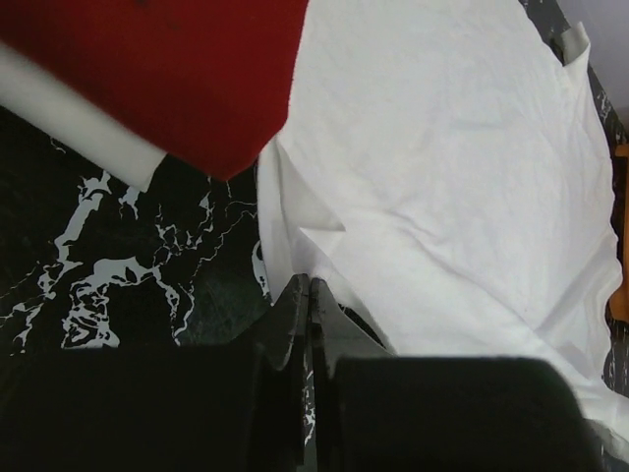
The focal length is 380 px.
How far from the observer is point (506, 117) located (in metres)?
0.424

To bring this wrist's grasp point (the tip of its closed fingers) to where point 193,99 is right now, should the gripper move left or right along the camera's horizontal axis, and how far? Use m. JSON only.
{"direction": "left", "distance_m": 0.035}

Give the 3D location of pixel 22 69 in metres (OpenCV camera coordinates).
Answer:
(-0.081, -0.047, 0.104)

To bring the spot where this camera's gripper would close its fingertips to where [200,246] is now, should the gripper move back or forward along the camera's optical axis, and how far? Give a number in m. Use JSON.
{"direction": "forward", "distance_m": 0.053}

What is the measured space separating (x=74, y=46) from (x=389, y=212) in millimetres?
232

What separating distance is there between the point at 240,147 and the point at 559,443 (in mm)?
123

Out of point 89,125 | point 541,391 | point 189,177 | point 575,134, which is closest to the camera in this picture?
point 541,391

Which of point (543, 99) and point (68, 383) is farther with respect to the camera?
point (543, 99)

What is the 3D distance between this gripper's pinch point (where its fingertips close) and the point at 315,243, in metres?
0.027

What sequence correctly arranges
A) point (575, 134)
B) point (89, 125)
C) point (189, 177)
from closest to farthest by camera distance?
1. point (89, 125)
2. point (189, 177)
3. point (575, 134)

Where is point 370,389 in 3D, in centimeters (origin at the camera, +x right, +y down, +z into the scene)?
(0.4, 1.2, 3.2)

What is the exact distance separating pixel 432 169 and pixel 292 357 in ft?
0.948

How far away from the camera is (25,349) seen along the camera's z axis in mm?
154

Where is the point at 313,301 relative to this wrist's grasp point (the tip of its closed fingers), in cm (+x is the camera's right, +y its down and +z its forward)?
(0.1, -0.1, -3.4)

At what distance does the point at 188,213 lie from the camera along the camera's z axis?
199 millimetres

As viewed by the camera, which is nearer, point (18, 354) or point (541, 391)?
point (541, 391)

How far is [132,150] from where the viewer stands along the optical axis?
0.407ft

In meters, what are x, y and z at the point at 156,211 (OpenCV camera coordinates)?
(-0.079, -0.014, 0.189)

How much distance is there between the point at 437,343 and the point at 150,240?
0.243 m

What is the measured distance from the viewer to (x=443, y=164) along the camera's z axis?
1.124 ft

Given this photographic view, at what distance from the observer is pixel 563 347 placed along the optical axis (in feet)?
1.522

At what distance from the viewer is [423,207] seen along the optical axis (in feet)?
1.049

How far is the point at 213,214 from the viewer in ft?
0.681

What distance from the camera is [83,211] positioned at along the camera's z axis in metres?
0.169

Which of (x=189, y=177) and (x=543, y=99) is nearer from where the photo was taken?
(x=189, y=177)

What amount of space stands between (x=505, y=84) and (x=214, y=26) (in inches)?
16.23
